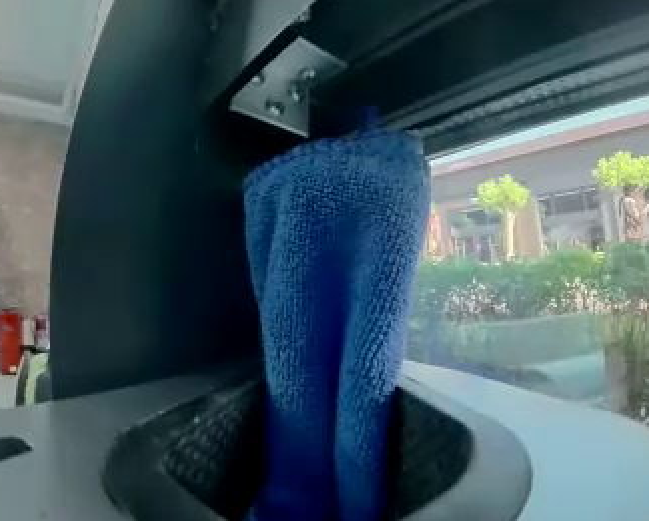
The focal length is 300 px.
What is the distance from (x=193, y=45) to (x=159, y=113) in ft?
0.12

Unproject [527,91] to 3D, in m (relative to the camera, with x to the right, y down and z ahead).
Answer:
(0.076, -0.060, 0.088)

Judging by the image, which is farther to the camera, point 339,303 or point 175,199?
point 175,199

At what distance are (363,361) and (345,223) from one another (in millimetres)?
37

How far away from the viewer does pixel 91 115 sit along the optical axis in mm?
81

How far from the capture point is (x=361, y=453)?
0.08 meters

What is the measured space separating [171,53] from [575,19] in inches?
5.85

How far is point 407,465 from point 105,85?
15.8 cm

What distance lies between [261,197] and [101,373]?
80mm

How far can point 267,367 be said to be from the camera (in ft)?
0.29

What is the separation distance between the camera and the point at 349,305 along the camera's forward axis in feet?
0.26

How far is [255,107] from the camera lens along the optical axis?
4.77 inches

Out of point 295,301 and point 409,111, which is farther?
point 409,111

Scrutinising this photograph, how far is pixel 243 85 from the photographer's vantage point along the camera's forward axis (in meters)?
0.10

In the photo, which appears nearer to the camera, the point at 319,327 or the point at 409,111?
the point at 319,327

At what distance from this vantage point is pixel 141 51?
0.09 meters

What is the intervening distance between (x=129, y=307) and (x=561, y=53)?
0.553ft

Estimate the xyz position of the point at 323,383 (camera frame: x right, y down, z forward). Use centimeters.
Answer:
(0.0, 3.4, 8.1)

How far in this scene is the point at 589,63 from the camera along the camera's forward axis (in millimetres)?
67

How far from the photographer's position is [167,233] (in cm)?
10.3

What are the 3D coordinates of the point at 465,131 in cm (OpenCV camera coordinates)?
(6.2, -5.5, 11.6)
